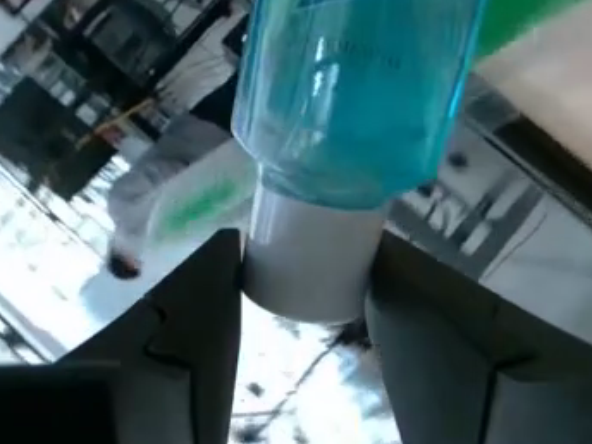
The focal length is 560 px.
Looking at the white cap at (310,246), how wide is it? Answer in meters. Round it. approx. 0.02 m
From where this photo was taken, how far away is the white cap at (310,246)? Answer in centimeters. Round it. approx. 9 cm
